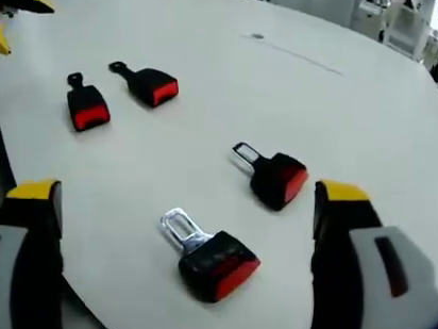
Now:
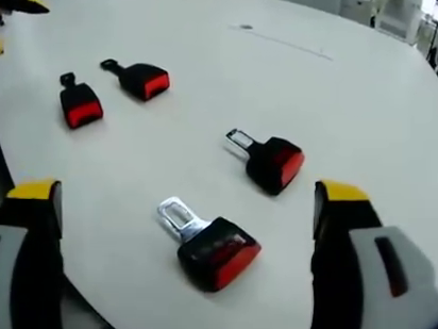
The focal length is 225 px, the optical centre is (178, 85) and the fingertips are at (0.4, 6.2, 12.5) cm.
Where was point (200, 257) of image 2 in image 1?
[201, 269]
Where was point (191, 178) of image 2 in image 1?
[196, 189]
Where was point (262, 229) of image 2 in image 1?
[262, 244]
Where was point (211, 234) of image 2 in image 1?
[213, 247]
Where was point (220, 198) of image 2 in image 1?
[223, 211]
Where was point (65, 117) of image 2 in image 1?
[71, 119]
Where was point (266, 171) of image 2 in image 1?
[270, 187]
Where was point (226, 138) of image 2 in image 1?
[233, 151]
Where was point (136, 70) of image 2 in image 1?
[145, 75]
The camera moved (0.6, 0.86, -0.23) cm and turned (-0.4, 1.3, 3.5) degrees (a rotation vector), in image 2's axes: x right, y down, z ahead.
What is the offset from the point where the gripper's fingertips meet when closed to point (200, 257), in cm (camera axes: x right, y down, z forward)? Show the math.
Same point in image 1: (201, 269)
Lens distortion: too large to triangulate
Depth by eye ≈ 12.0 cm
Right of the camera ≈ 1.5 cm
Down from the camera ≈ 11.7 cm
From the fingertips = (right, down, depth) - fingertips = (1.5, 11.7, 12.0) - (0.4, 6.2, 12.5) = (1.1, 5.5, -0.5) cm
Is that point where the fingertips would close? no
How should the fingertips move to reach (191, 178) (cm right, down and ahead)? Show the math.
Same point in image 1: (196, 189)
Lens distortion: small
Without the rotation = (196, 189) rotated by (0.4, -1.3, -3.5) degrees = (197, 186)
Parallax in y = 186 - 178 = 8 px, too small to triangulate
Depth by eye ≈ 20.8 cm
Right of the camera ≈ 1.4 cm
Down from the camera ≈ 9.1 cm
From the fingertips = (right, down, depth) - fingertips = (1.4, 9.1, 20.8) - (0.4, 6.2, 12.5) = (1.0, 2.9, 8.3) cm
Is that point where the fingertips would close? no
